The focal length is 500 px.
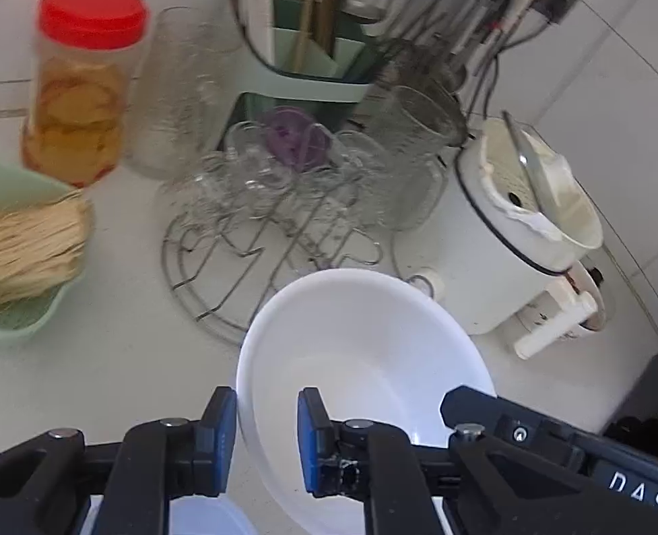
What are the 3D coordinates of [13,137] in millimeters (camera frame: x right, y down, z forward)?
(-305, -132, 415)

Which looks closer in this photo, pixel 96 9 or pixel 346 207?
pixel 96 9

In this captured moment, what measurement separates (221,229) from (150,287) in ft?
0.302

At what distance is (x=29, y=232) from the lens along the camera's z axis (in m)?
0.279

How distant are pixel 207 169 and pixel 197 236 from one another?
3.52 inches

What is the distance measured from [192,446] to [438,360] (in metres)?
0.133

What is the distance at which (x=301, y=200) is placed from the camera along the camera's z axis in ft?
1.447

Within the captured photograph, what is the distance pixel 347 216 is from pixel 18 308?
0.281 metres

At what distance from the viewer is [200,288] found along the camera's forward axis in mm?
418

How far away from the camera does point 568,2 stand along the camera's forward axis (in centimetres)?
71.2

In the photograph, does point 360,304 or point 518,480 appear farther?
point 360,304

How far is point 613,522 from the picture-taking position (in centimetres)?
6.1

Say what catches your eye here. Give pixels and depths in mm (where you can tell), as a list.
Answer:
- wire rack (271, 264)
- white bowl (359, 358): 215 mm

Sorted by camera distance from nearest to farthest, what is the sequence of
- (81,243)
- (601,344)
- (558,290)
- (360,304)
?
(360,304) < (81,243) < (558,290) < (601,344)

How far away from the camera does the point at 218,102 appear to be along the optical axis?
0.400 meters

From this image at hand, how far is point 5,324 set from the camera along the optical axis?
28.4cm

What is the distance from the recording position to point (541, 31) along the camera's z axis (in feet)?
2.459

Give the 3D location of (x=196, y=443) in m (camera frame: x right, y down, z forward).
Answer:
(-0.028, 0.038, 0.102)
